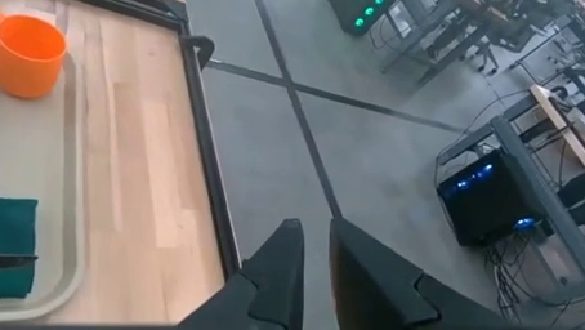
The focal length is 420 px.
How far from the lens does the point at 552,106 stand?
2.743 metres

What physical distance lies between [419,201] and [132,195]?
2675 millimetres

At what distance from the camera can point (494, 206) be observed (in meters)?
2.936

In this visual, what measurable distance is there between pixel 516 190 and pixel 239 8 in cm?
229.0

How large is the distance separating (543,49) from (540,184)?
2.675m

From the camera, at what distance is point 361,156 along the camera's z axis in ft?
9.445

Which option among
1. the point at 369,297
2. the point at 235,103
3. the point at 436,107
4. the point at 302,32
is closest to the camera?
the point at 369,297

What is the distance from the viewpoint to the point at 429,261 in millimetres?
2714

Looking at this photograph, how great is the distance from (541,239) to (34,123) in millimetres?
3488

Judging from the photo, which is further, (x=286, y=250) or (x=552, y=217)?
(x=552, y=217)

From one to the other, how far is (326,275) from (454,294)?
2.093 m

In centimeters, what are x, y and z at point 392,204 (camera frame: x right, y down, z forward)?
(65.7, 26.0, 279.0)

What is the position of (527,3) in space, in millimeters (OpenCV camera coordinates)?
(2030, -1401, 3700)

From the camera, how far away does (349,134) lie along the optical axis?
2941mm

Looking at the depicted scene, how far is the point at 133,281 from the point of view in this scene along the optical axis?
550mm

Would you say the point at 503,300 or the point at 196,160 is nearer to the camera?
the point at 196,160

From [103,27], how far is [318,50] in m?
2.738

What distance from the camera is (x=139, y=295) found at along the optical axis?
1.792 feet

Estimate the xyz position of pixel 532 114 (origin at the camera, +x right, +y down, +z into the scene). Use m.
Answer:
(1.812, -0.385, 3.233)

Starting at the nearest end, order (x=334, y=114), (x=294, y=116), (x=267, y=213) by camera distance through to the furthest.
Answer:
(x=267, y=213)
(x=294, y=116)
(x=334, y=114)

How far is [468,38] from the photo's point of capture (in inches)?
148.89

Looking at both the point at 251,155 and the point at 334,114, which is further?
the point at 334,114

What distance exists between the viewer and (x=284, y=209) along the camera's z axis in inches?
84.60
